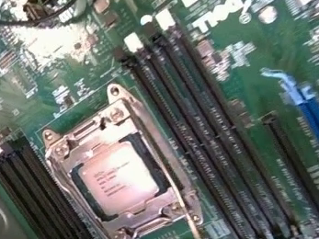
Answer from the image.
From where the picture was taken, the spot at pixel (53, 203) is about 24.7 centimeters away.
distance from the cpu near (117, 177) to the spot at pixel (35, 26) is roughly 10.6 centimeters
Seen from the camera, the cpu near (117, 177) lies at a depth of 22.6 centimeters.
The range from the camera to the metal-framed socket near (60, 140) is 23.4 centimeters.
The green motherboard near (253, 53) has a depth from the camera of 20.5 centimeters.
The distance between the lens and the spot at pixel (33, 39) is 22.7 centimeters.
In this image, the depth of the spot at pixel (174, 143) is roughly 22.1 centimeters.
